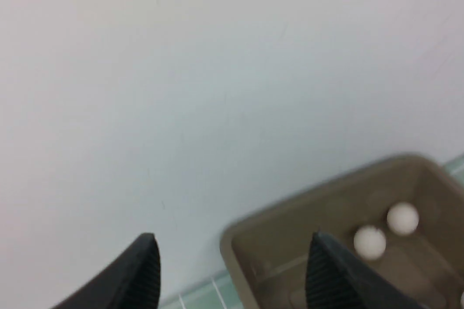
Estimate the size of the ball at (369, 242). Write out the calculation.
True span ~ 4.9 cm
Edge pixels: (369, 225), (369, 260)
Span in the image = 260 - 225 = 35 px
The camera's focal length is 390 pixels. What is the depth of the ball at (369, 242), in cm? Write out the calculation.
Depth = focal length * true span / span in the image = 390 * 4.9 / 35 = 54.6 cm
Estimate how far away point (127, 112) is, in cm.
33.8
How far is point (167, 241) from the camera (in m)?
0.46
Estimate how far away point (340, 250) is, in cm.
10.0
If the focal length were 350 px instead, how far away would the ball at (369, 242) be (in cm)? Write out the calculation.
Depth = focal length * true span / span in the image = 350 * 4.9 / 35 = 49.0 cm
